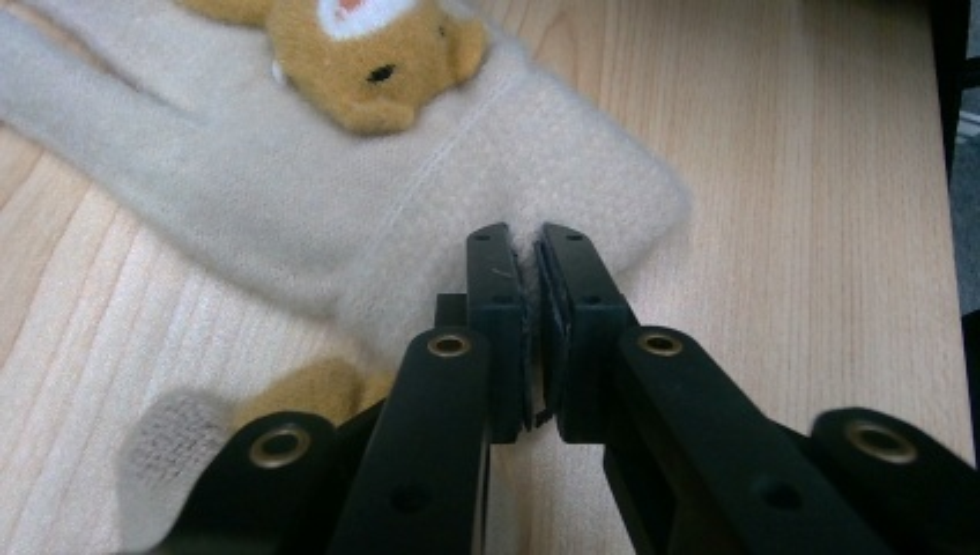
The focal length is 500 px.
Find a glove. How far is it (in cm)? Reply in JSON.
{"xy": [324, 213], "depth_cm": 10.2}
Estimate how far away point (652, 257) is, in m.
0.12
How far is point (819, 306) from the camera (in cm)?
12.7
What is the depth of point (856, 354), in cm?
12.4
